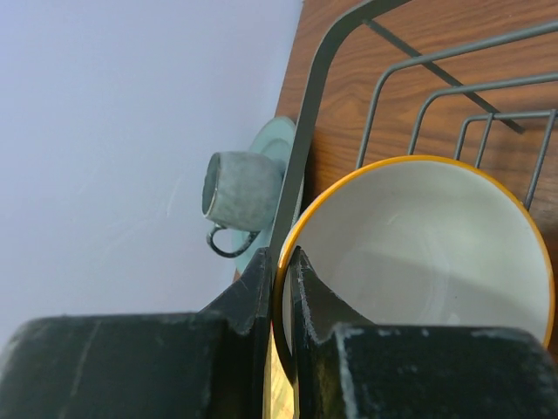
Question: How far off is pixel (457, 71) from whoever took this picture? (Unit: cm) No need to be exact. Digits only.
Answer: 23

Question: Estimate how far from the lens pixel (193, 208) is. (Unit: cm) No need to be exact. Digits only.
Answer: 54

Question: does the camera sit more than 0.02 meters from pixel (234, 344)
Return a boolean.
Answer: True

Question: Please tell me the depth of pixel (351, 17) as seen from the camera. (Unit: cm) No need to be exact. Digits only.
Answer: 15

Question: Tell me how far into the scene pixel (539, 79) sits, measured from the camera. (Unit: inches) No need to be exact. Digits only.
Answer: 5

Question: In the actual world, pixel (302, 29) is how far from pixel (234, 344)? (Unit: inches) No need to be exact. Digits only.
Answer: 20

